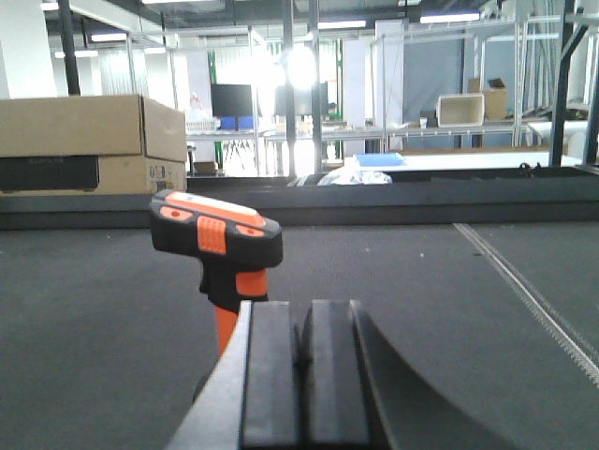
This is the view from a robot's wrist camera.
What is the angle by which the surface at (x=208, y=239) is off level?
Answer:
88°
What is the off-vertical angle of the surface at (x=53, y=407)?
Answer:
90°
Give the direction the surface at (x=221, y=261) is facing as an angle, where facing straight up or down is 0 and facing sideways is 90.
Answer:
52°
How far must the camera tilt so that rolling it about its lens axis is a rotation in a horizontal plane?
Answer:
75°
